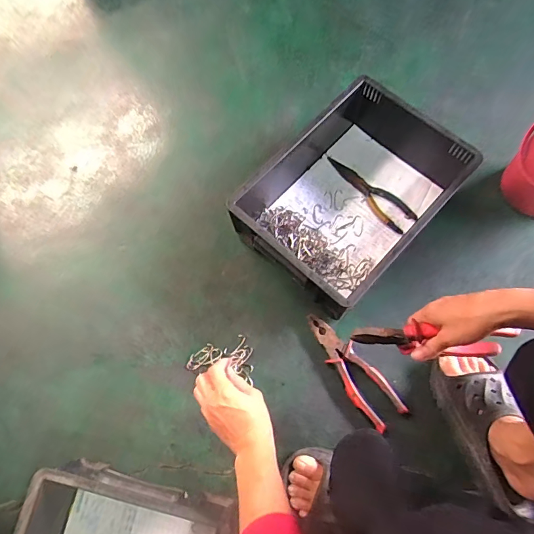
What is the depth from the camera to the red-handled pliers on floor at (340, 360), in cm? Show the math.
Opposite edges: (308, 316), (409, 412)
Actual size parallel to the image plane ≈ 21.7 cm
Apparent size = sqrt((409 - 308)^2 + (412 - 316)^2) = 139 px
Focal length ≈ 420 px
Depth = focal length * actual size / apparent size = 420 * 21.7 / 139 = 65.6 cm
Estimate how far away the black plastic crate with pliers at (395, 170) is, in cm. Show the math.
Opposite edges: (417, 111), (280, 264)
Actual size parallel to the image plane ≈ 34.4 cm
Apparent size = sqrt((417 - 280)^2 + (264 - 111)^2) = 205 px
Depth = focal length * actual size / apparent size = 420 * 34.4 / 205 = 70.5 cm
